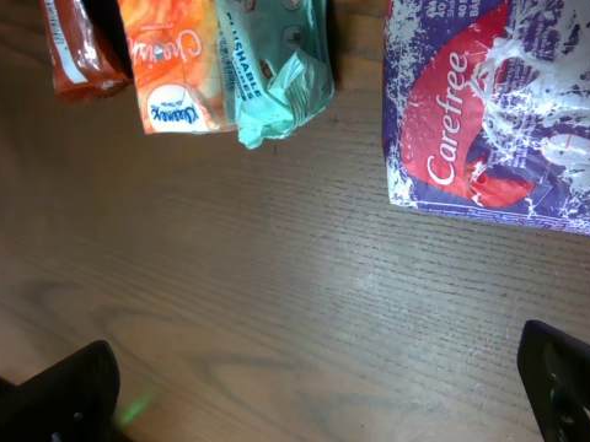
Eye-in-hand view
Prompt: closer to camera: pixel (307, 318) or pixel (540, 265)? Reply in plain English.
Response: Of pixel (307, 318) and pixel (540, 265), the camera is closer to pixel (540, 265).

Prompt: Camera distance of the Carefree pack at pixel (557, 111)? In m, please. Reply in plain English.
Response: From the viewpoint of this photo, the Carefree pack at pixel (557, 111) is 0.106 m away.

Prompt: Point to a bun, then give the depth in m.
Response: This image doesn't seem to have a bun in it.

